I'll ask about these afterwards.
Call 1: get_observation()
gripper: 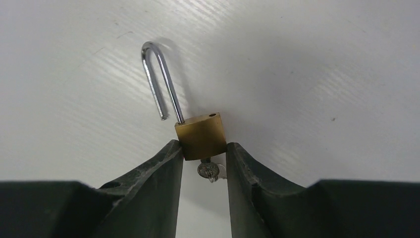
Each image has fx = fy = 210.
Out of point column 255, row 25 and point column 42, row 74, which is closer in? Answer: Point column 255, row 25
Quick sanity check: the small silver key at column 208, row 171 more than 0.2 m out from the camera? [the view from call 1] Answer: No
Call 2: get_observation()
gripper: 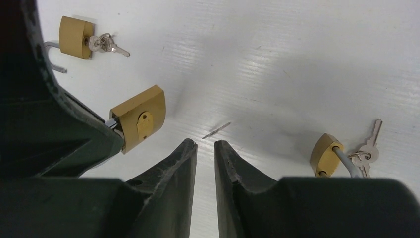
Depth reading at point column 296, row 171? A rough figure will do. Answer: 0.19 m
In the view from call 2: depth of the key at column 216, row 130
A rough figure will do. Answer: 0.20 m
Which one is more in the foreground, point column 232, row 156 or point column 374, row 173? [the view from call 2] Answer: Point column 232, row 156
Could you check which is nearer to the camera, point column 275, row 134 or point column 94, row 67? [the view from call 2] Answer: Point column 275, row 134
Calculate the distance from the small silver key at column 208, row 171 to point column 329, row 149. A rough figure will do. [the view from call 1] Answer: 0.09 m
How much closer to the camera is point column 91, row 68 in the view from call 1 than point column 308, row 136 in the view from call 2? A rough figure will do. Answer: 0.03 m
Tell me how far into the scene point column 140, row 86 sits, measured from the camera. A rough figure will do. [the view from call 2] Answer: 0.21 m
